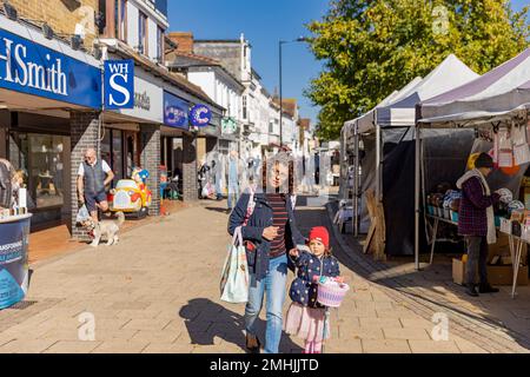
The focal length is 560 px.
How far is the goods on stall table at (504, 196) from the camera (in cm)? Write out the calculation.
Opposite edges: (495, 192), (512, 192)
Real size ≈ 20.8 cm
Size in pixels = 512 - 495 = 17 px
Distance = focal length · real size / size in pixels = 560 · 20.8 / 17 = 685.2 cm
